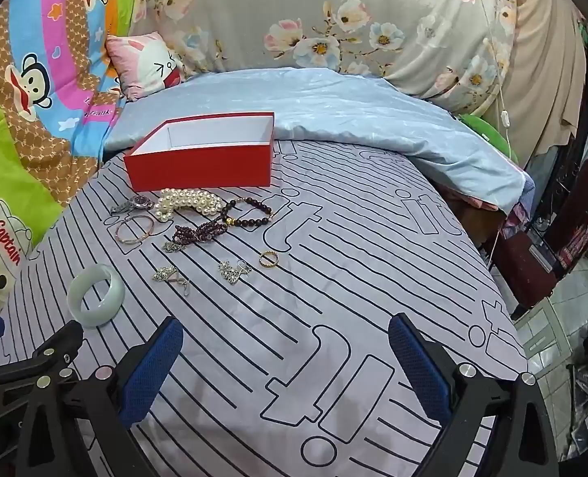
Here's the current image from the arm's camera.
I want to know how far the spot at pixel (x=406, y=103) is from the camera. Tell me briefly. I'd estimate 87.1 cm.
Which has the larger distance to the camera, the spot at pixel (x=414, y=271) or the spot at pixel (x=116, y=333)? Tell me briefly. The spot at pixel (x=414, y=271) is further.
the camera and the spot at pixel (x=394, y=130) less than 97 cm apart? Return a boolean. true
